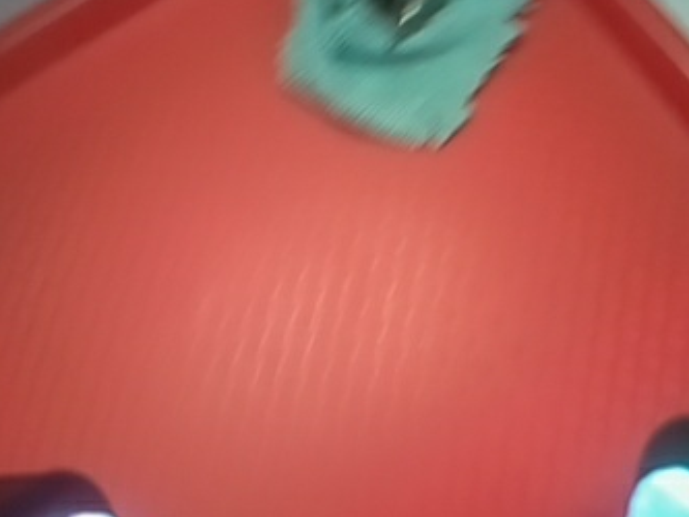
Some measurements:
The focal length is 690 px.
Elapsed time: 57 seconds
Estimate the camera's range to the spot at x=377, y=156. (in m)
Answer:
Approximately 0.266 meters.
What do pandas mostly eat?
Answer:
Pandas mostly eat bamboo.
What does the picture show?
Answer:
A blurry view of a red surface with raised edges, a green cloth with a jagged edge at the top, and dark gripper tips in the bottom corners.
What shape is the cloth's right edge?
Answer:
Jagged, like a zigzag
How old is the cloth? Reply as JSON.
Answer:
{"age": null, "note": "can't tell from the photo"}
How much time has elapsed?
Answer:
The elapsed time is 57 seconds.
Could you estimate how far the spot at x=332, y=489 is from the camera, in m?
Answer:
Approximately 0.233 meters.
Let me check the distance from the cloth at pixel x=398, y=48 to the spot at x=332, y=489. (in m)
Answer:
Approximately 0.166 meters.
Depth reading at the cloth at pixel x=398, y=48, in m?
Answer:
Approximately 0.265 meters.
